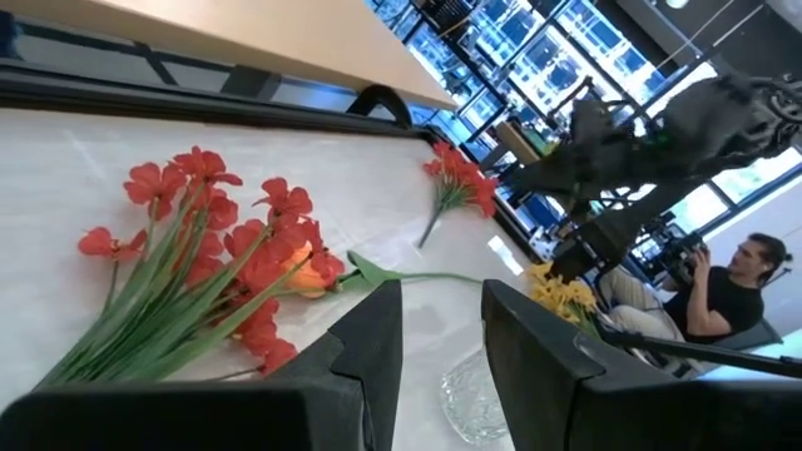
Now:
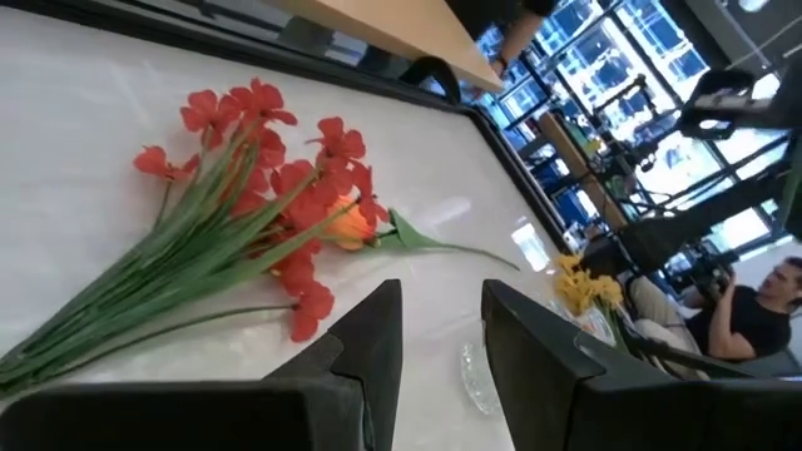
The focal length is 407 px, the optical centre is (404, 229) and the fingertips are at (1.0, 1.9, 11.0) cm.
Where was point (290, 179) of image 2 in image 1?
[243, 240]
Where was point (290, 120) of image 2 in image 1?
[235, 182]
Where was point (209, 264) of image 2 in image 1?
[166, 342]
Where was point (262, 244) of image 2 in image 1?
[219, 312]
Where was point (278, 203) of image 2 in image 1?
[232, 267]
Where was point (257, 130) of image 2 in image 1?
[204, 196]
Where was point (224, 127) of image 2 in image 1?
[172, 195]
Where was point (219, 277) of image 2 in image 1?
[176, 354]
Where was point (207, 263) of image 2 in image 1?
[163, 341]
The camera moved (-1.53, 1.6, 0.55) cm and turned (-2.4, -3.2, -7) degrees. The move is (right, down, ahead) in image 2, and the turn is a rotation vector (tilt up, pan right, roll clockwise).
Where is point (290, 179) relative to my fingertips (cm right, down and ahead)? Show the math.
Match in image 1: (243, 240)
Lens distortion: small
Without the rotation = (243, 240) rotated by (2.4, 3.2, 7) degrees = (269, 205)
Disparity in y = 205 − 179 = 26 px
Pixels from centre = 205 − 229 = -24 px
Depth = (focal length × move down − pixels from centre × move ahead) / disparity = (407 × 1.6 − (-24) × 0.55) / 26 = (651.2 − (-13.2)) / 26 = 664.4 / 26 = 25.6 cm
Right of the camera = (x − centre x) × depth / focal length = (290 − 404) × 25.6 / 407 = -7.2 cm
Down from the camera = (y − centre y) × depth / focal length = (179 − 229) × 25.6 / 407 = -3.1 cm
From the fingertips = (right, down, depth) − fingertips = (-7.2, -3.1, 25.6) − (1.0, 1.9, 11.0) = (-8.2, -5.0, 14.6) cm
Would the fingertips close on that exact spot? no
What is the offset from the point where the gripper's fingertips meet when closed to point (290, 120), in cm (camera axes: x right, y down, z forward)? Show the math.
Match in image 1: (235, 182)
Lens distortion: small
Without the rotation = (235, 182) rotated by (2.4, 3.2, 7) degrees = (268, 147)
Disparity in y = 147 − 120 = 27 px
Pixels from centre = 147 − 229 = -82 px
Depth = (focal length × move down − pixels from centre × move ahead) / disparity = (407 × 1.6 − (-82) × 0.55) / 27 = (651.2 − (-45.1)) / 27 = 696.3 / 27 = 25.8 cm
Right of the camera = (x − centre x) × depth / focal length = (290 − 404) × 25.8 / 407 = -7.2 cm
Down from the camera = (y − centre y) × depth / focal length = (120 − 229) × 25.8 / 407 = -6.9 cm
From the fingertips = (right, down, depth) − fingertips = (-7.2, -6.9, 25.8) − (1.0, 1.9, 11.0) = (-8.2, -8.8, 14.8) cm
Would the fingertips close on that exact spot? no
